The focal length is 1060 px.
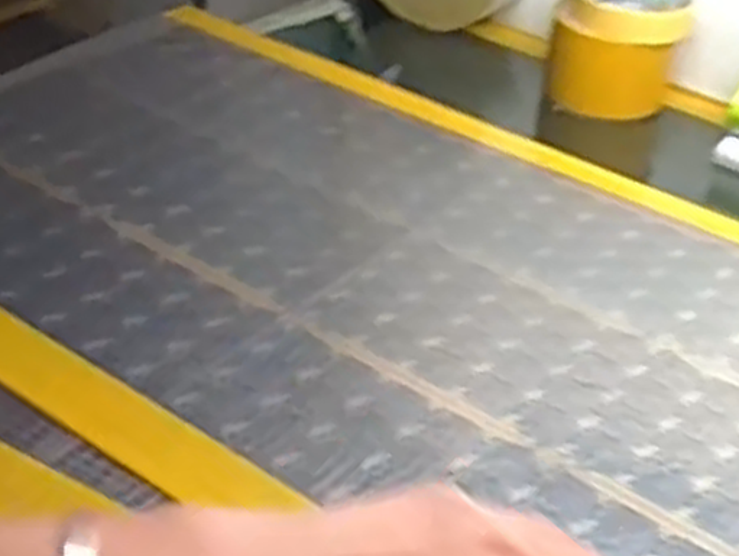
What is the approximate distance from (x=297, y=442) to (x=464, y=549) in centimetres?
18.6

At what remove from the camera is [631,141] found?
79.3 centimetres

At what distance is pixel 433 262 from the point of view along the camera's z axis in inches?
23.11

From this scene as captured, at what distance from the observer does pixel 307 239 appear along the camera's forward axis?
0.599m

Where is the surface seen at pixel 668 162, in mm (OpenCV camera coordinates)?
(224, -86, 794)

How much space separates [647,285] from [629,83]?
0.240 m

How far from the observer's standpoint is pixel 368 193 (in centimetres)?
64.6

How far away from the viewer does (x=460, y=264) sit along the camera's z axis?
588 millimetres

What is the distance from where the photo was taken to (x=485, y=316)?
0.549 m

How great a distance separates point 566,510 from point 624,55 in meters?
0.417

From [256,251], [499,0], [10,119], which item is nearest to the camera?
[256,251]

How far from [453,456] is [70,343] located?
19.4 centimetres

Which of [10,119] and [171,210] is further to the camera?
[10,119]

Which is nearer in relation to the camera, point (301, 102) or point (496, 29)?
point (301, 102)

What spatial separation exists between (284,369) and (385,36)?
1.572 ft

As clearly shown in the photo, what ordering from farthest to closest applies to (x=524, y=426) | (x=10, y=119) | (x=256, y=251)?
(x=10, y=119)
(x=256, y=251)
(x=524, y=426)

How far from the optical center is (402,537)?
0.287m

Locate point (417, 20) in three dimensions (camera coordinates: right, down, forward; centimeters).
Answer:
(3.9, -20.4, 87.4)

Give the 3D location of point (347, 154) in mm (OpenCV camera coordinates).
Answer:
(-13, -77, 680)

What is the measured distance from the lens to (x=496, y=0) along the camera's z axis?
33.08 inches

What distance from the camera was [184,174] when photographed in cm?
64.5

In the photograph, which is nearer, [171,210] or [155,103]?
[171,210]

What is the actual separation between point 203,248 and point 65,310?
0.085 m
